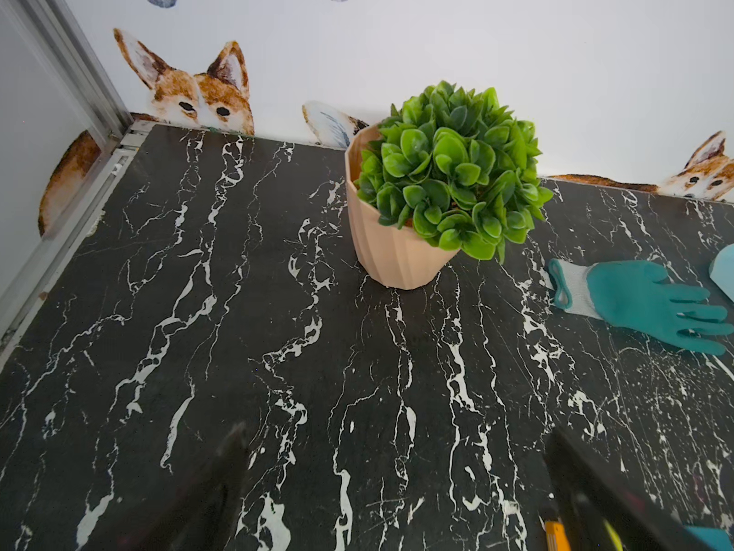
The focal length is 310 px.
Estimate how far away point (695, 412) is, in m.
0.333
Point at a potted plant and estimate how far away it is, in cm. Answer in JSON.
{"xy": [445, 190], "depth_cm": 20.8}
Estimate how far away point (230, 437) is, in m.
0.081
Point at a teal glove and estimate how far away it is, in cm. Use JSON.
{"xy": [644, 305], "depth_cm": 36.5}
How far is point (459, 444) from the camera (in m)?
0.279
